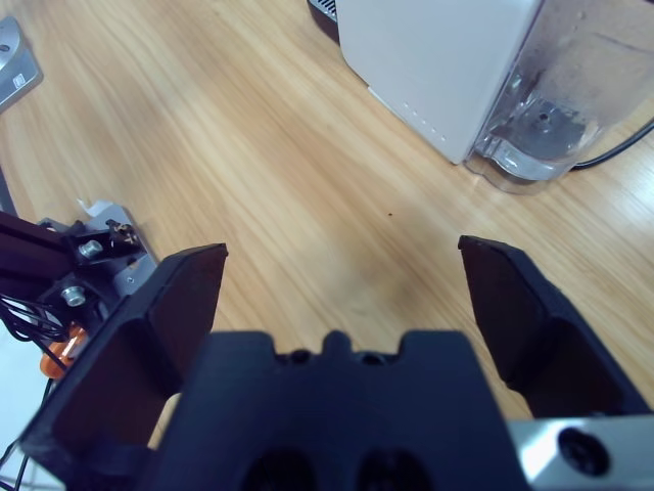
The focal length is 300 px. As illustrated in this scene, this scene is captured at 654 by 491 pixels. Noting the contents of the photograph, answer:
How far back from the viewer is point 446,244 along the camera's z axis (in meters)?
0.259

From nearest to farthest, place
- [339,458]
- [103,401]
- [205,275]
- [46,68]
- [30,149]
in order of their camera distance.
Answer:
[339,458]
[103,401]
[205,275]
[30,149]
[46,68]

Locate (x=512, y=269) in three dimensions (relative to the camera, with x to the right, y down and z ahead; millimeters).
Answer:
(51, 3, 87)

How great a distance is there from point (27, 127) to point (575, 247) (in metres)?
0.608

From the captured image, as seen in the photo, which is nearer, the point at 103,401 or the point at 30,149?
the point at 103,401

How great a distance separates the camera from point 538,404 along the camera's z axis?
3.13 inches

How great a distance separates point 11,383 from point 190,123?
30.8 cm

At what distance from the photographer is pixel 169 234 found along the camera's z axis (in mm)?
293

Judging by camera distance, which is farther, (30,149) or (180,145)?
(30,149)

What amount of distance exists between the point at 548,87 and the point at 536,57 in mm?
19

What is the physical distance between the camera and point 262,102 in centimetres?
32.4

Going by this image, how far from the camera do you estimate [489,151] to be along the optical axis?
24.2cm

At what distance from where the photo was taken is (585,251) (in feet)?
0.801

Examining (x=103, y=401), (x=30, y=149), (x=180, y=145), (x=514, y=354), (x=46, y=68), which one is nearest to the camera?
(x=103, y=401)

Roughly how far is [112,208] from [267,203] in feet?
0.518

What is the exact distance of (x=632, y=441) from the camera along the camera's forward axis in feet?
0.144

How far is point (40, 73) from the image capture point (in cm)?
37.9

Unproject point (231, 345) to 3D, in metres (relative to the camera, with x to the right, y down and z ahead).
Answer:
(-0.020, 0.016, 0.058)

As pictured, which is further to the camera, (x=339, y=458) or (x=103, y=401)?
(x=103, y=401)

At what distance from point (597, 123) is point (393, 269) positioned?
0.532 ft

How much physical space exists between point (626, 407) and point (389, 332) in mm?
193

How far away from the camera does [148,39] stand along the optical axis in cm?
37.4

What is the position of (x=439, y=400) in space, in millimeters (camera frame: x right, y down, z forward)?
(16, 22, 48)
